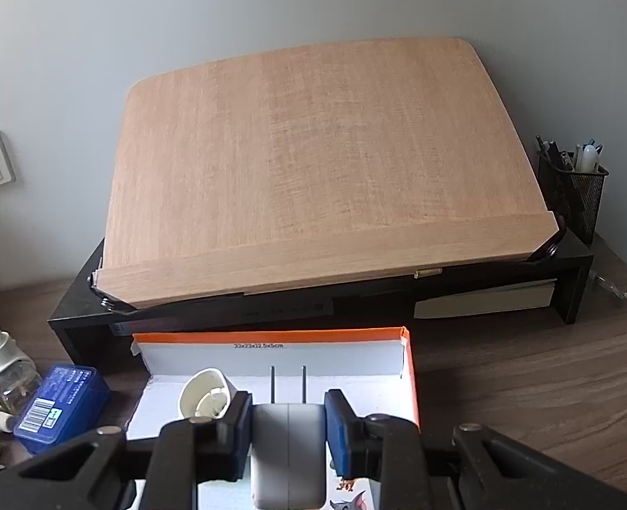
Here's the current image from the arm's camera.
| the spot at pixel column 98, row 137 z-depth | 46.5 cm |
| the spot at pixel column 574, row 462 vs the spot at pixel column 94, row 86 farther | the spot at pixel column 94, row 86 |
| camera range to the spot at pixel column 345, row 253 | 30.9 cm |
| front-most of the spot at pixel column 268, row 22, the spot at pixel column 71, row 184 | the spot at pixel column 268, row 22 |
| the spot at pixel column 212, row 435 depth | 9.4 cm |
